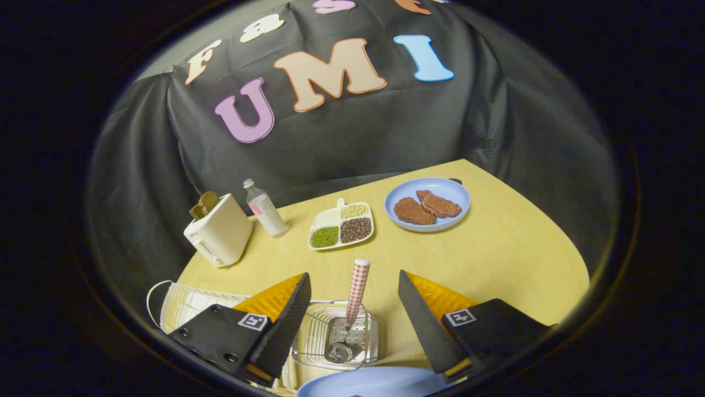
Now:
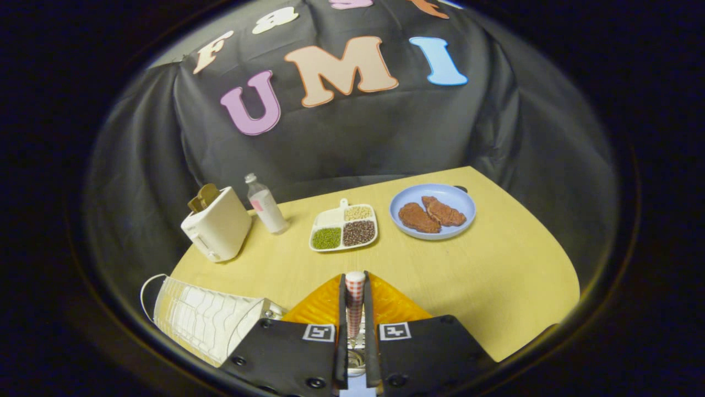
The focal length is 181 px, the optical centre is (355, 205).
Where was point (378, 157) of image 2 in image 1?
[372, 157]
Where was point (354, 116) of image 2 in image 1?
[345, 117]
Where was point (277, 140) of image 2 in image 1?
[273, 146]
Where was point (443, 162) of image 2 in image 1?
[437, 157]
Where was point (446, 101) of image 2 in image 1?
[435, 97]
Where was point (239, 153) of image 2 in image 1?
[236, 160]
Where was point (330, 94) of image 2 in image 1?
[321, 97]
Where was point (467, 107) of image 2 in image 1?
[456, 101]
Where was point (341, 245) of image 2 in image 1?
[339, 242]
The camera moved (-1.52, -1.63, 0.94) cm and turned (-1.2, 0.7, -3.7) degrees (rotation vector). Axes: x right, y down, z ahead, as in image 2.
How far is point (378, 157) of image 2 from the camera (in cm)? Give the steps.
In image 1: (372, 157)
Lens distortion: too large to triangulate
Depth: about 68.3 cm
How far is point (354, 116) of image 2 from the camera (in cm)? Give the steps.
In image 1: (345, 117)
Lens distortion: too large to triangulate
Depth: about 58.5 cm
